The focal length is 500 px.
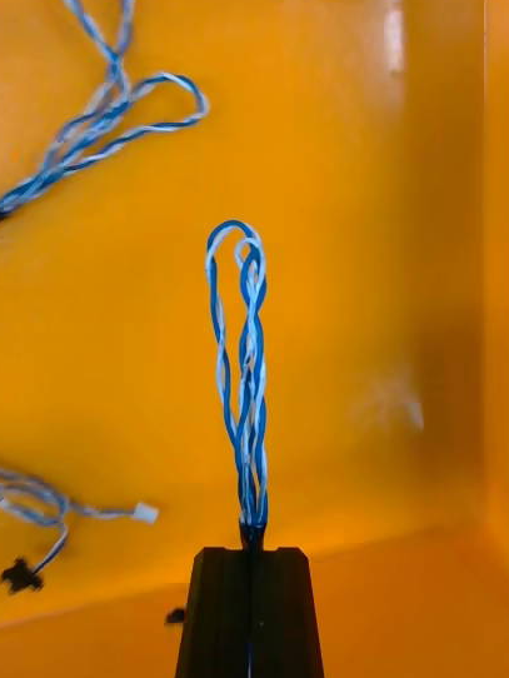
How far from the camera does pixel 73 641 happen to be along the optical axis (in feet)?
0.63

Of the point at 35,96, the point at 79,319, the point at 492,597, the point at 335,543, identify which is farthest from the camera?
the point at 335,543

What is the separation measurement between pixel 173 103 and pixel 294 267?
0.06m

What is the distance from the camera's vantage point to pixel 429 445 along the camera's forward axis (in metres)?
0.20

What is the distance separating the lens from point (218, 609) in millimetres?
86

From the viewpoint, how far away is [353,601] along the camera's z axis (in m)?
0.19

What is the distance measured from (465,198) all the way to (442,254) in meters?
0.02

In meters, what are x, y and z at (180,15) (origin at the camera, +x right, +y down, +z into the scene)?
(-0.020, -0.086, 0.128)

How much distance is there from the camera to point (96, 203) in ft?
0.47

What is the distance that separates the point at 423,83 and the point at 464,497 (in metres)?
0.16

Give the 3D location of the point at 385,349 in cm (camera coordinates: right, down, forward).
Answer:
(4.6, 0.4, 17.5)

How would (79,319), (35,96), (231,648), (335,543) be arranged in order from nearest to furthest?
(231,648) < (35,96) < (79,319) < (335,543)

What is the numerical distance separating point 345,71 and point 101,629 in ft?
0.71

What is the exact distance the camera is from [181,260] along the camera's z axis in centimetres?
15.3

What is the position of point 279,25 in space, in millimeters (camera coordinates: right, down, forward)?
(7, -86, 132)

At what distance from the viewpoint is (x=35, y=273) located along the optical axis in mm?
148

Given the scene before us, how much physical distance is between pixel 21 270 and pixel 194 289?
52 mm

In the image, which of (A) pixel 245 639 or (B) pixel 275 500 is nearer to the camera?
(A) pixel 245 639

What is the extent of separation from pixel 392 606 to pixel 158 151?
0.18 m

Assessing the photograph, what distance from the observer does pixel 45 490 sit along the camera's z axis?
0.17 m

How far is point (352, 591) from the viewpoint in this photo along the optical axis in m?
0.19

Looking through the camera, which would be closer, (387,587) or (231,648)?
(231,648)
